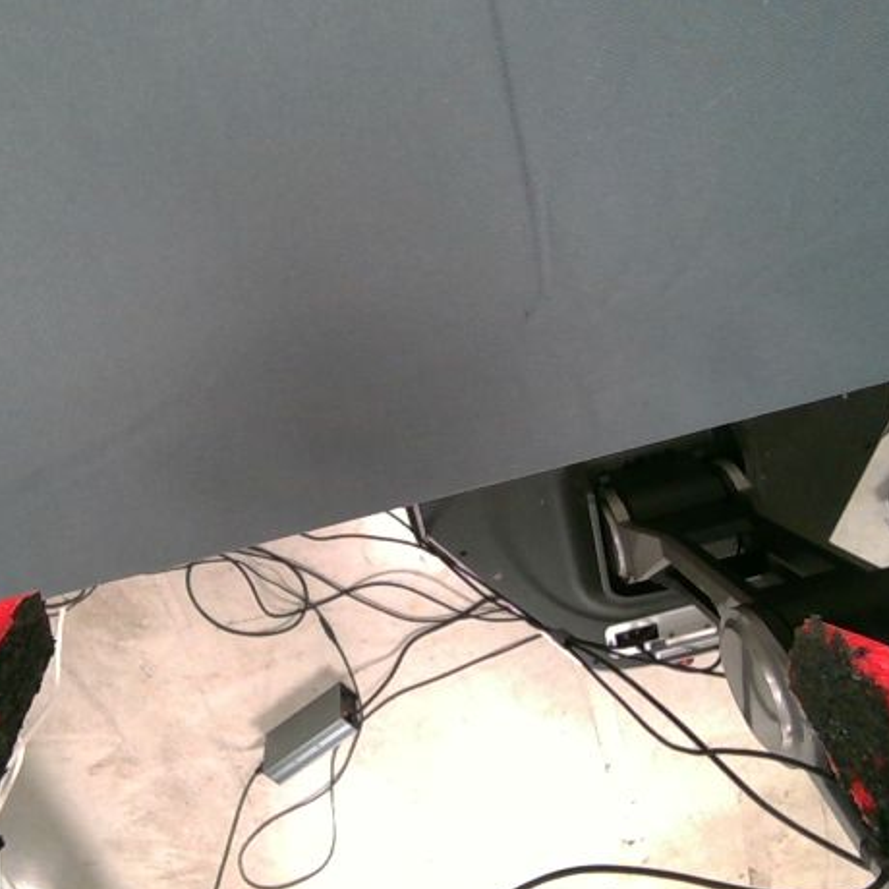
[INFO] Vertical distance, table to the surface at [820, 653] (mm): 210
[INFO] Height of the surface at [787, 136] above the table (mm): 0
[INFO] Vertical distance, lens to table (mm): 279
